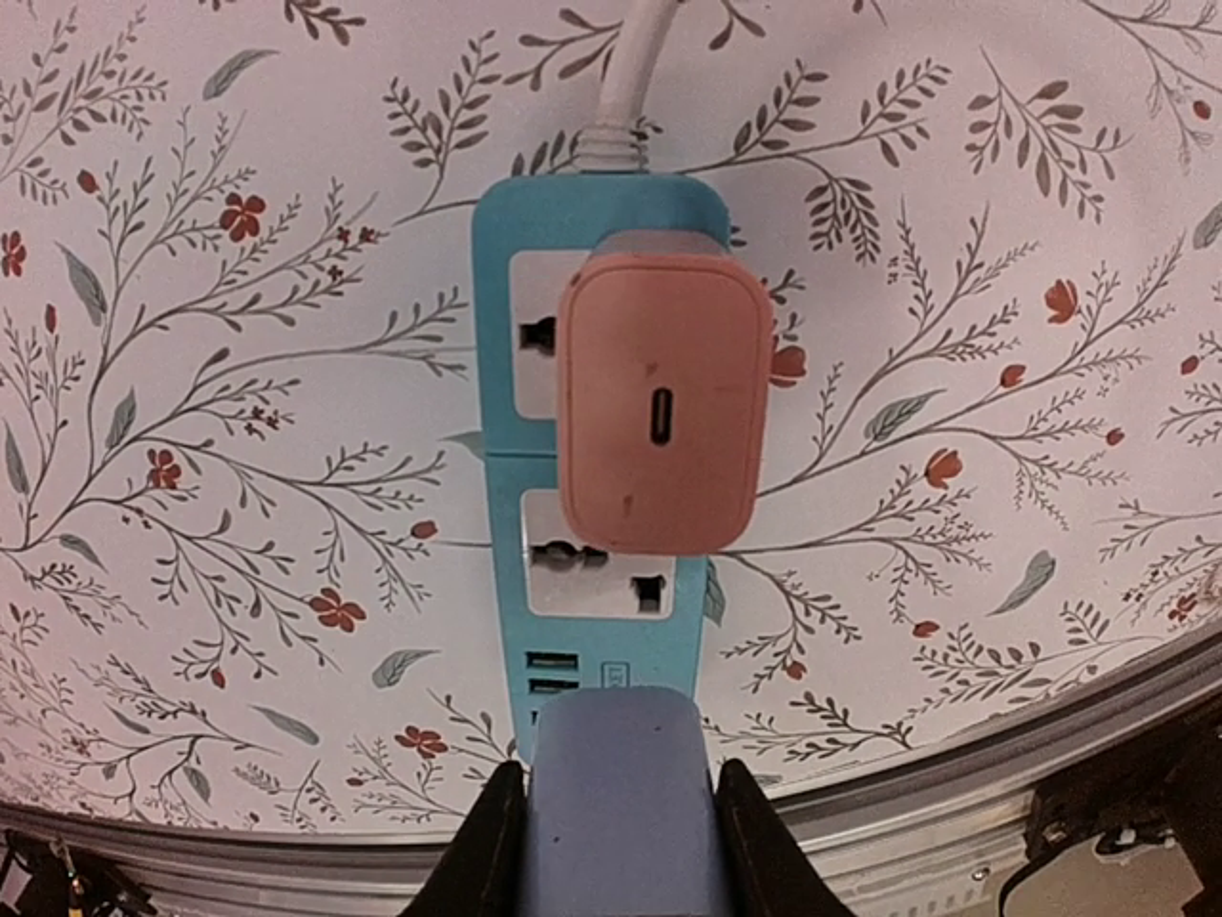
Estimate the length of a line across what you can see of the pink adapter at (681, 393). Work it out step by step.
Real size: about 2.7 cm
Opposite edges: (560, 388), (766, 397)
Size in pixels = sqrt((766 - 560)^2 + (397 - 388)^2) = 206 px
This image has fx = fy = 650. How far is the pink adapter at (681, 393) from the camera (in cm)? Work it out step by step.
Distance from the camera = focal length * real size / size in pixels = 650 * 2.7 / 206 = 8.5 cm
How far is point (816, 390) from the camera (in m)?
0.16
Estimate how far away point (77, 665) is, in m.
0.22
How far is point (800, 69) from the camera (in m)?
0.12
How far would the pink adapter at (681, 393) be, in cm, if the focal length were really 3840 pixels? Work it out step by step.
Distance from the camera = focal length * real size / size in pixels = 3840 * 2.7 / 206 = 50.3 cm
